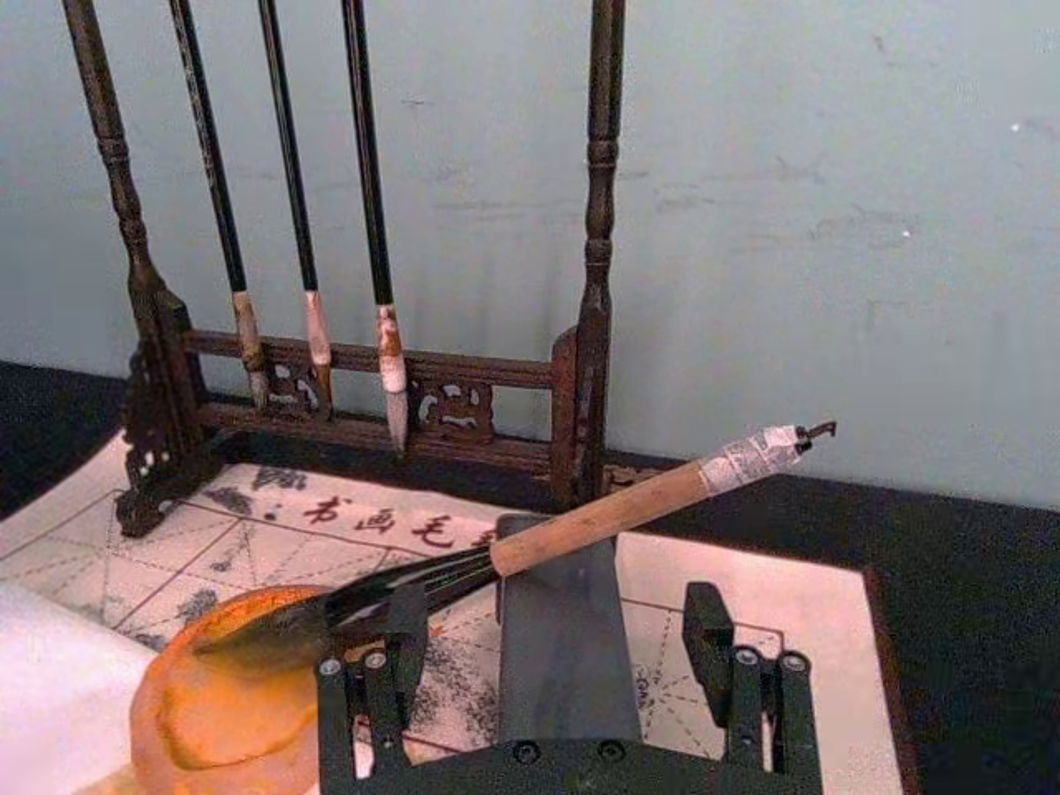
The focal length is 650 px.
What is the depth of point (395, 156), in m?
0.42
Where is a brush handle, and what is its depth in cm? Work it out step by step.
Pixel: (764, 454)
Edge pixels: (494, 567), (802, 437)
Size in pixels = sqrt((802 - 494)^2 + (567 - 437)^2) = 334 px
Real size: about 11.6 cm
Depth = focal length * real size / size in pixels = 650 * 11.6 / 334 = 22.6 cm
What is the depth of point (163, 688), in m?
0.26
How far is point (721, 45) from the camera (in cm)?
33.3
